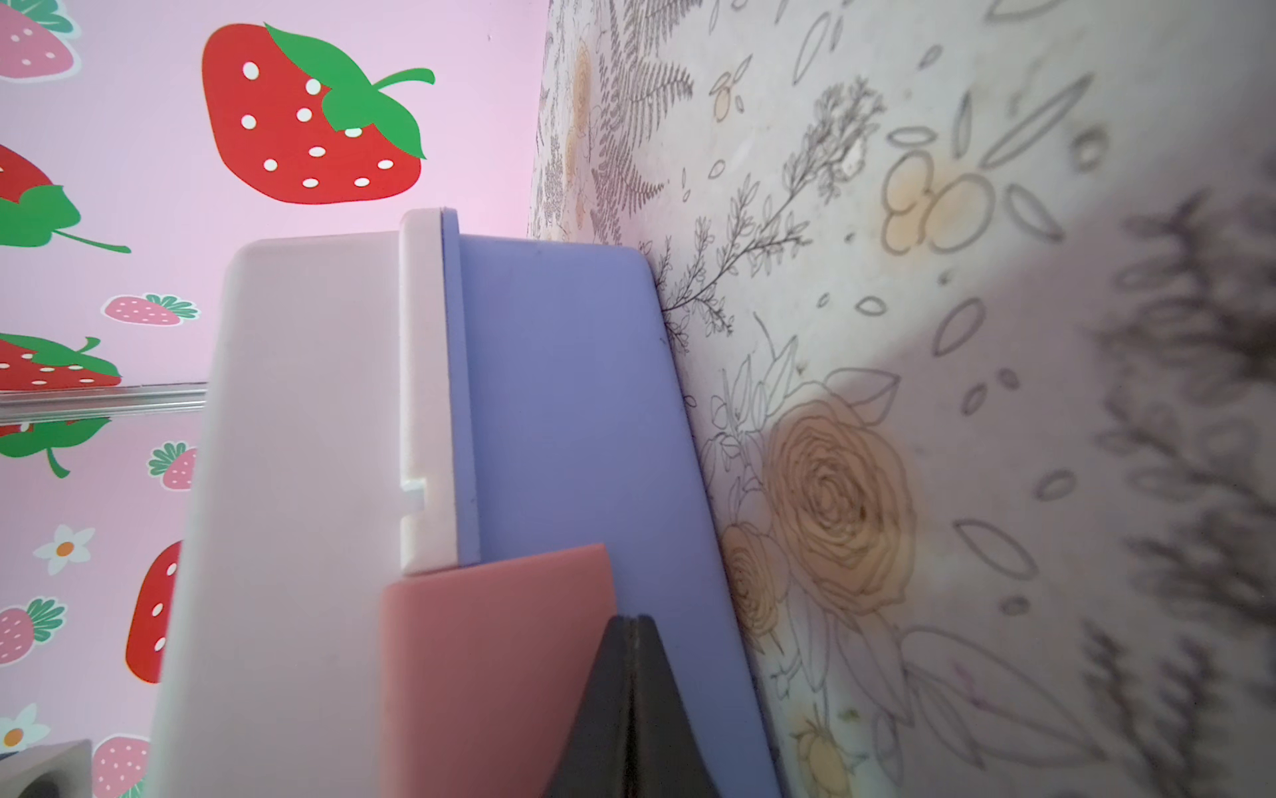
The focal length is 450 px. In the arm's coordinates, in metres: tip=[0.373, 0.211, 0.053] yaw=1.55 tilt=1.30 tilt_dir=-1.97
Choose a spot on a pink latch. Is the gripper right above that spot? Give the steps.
Pink latch: pixel (483, 656)
Going straight down, the gripper lands at: (625, 644)
Offset right in the image ≈ 0.002 m
Offset up in the image ≈ 0.004 m
Image right, in the arm's axes = (cos(yaw), sin(yaw)) = (cos(1.55), sin(1.55)) = (0.021, 1.000)
Image up, in the arm's axes = (-sin(yaw), cos(yaw)) = (-1.000, 0.021)
Move = offset right * image right + offset up * image up = 0.002 * (0.021, 1.000) + 0.004 * (-1.000, 0.021) = (-0.004, 0.002) m
New position = tip + move = (0.373, 0.211) + (-0.004, 0.002) = (0.369, 0.213) m
Distance to move = sqrt((-0.004)^2 + 0.002^2) = 0.004 m
Lined up (within 0.02 m)? 0.004 < 0.02, so yes
